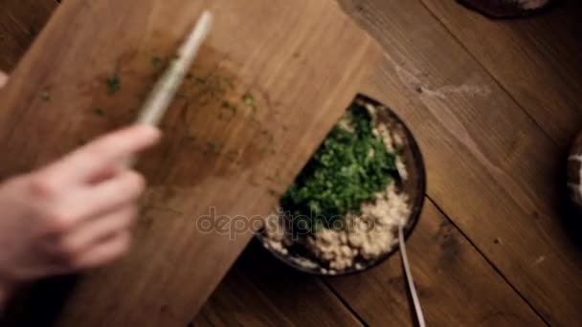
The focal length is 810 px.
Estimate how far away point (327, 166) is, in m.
0.951
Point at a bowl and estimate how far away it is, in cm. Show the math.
Position in the image: (403, 186)
Edge pixels: (309, 272), (416, 144)
Span in pixels = sqrt((416 - 309)**2 + (272 - 144)**2) = 167 px
True span ~ 20.0 cm
Depth = focal length * true span / span in pixels = 810 * 20.0 / 167 = 97.0 cm
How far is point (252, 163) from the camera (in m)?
0.844
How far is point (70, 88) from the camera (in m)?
0.812
